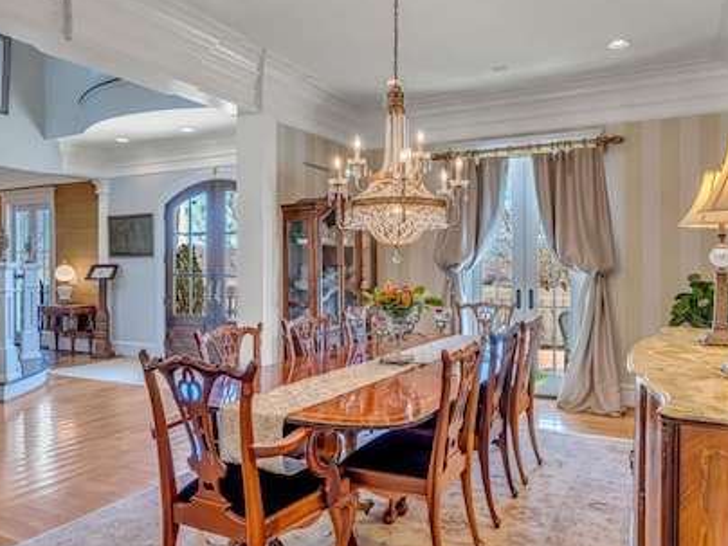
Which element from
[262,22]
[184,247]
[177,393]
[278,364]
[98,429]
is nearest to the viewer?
[177,393]

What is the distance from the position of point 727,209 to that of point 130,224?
8.02 metres

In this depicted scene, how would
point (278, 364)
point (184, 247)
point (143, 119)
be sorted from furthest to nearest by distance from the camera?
point (184, 247)
point (143, 119)
point (278, 364)

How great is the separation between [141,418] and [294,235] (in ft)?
6.45

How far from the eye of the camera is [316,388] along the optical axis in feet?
8.59

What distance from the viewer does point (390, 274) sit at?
6.10 metres

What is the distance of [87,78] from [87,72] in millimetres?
103

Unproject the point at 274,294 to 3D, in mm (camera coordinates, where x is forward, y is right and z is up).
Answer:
(5070, -747, -180)

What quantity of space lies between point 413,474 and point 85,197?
7820 mm

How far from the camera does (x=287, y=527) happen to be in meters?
2.07

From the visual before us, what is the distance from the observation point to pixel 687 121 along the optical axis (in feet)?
15.4

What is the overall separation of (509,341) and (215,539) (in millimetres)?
1683

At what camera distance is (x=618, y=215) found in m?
5.03

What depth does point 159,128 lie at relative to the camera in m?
7.05

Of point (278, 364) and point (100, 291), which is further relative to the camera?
point (100, 291)

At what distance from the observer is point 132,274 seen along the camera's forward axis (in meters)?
8.42

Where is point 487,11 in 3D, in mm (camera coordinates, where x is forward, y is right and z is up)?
(3647, 791, 1665)

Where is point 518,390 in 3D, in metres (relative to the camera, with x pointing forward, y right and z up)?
(3.38, 0.90, -0.68)

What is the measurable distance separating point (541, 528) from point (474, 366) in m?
1.01

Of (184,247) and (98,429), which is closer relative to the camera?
(98,429)

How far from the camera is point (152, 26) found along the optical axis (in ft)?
12.2

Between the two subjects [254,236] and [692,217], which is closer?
[692,217]

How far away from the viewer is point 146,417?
509 cm
